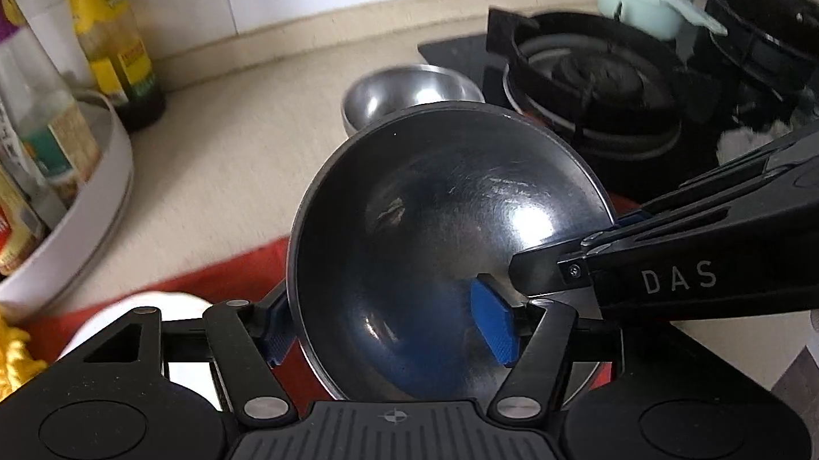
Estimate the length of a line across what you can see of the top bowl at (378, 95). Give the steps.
Real span ≈ 10.6 cm
Edge pixels: (342, 108), (466, 77)
Span in the image = sqrt((466 - 342)^2 + (108 - 77)^2) = 128 px
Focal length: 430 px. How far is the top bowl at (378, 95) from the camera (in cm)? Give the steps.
Depth = focal length * real span / span in the image = 430 * 10.6 / 128 = 35.6 cm
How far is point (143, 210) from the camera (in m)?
0.343
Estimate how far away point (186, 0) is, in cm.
42.5
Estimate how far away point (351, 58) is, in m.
0.499
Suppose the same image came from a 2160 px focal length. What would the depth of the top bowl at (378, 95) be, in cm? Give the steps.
Depth = focal length * real span / span in the image = 2160 * 10.6 / 128 = 178.9 cm
